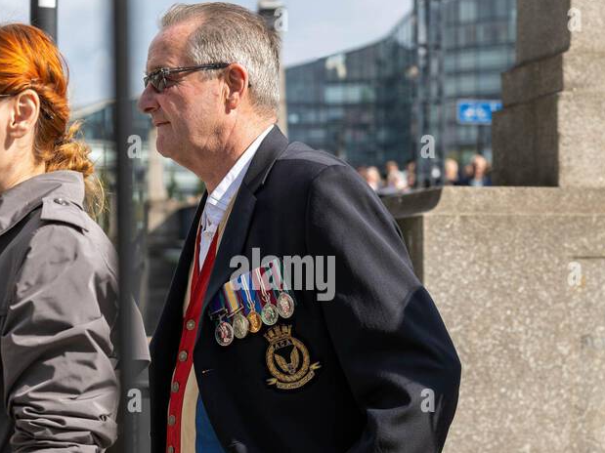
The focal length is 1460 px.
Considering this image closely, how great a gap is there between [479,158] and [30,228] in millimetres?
13777

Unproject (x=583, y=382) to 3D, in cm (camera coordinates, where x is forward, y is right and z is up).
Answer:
(491, 95, -52)

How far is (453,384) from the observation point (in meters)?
2.57

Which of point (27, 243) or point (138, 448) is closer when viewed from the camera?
point (27, 243)

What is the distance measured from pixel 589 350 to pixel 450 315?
0.50 metres

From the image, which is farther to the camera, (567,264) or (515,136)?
(515,136)

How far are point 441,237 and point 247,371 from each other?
88.1 inches

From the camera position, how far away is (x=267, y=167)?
9.27 feet

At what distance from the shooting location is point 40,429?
7.58 ft

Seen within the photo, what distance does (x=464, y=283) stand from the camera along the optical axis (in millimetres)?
4853

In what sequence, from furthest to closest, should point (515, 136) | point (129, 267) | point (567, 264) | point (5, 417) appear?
point (515, 136) → point (567, 264) → point (129, 267) → point (5, 417)

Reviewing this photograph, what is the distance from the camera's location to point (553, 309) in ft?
16.1

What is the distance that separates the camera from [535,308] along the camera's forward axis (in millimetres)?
4894

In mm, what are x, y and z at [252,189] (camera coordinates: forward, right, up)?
(2808, -96, 70)

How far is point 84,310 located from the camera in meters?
2.44

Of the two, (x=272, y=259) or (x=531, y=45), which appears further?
(x=531, y=45)

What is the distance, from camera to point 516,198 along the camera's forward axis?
5043 millimetres

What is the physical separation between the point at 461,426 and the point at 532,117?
144 cm

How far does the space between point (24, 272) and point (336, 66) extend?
6798cm

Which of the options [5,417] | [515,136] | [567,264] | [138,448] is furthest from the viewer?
[515,136]

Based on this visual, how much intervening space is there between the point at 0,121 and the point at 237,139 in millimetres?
488

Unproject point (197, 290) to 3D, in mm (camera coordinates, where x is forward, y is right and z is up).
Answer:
(2822, -202, -124)

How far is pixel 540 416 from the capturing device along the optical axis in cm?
487
